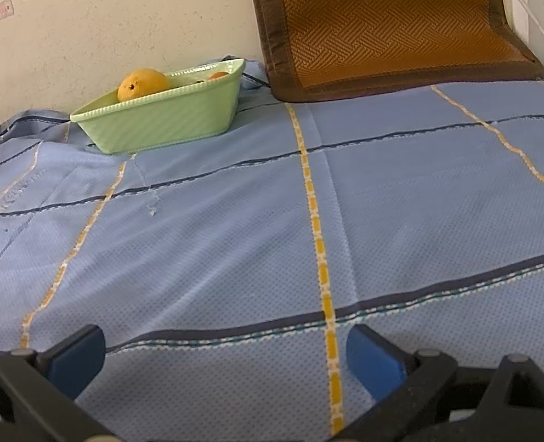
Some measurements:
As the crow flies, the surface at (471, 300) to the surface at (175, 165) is 0.246 meters.
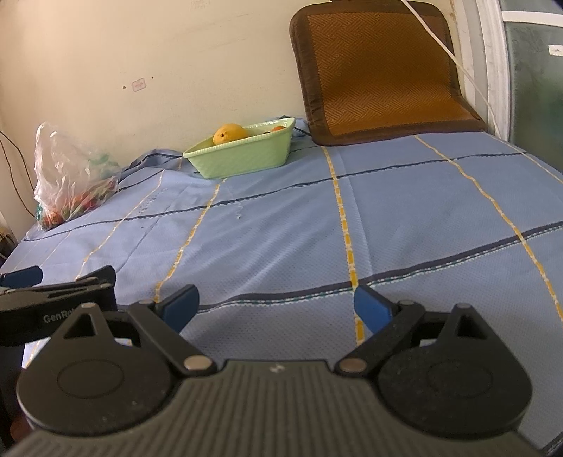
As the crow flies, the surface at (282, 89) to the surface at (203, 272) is 0.427 meters.
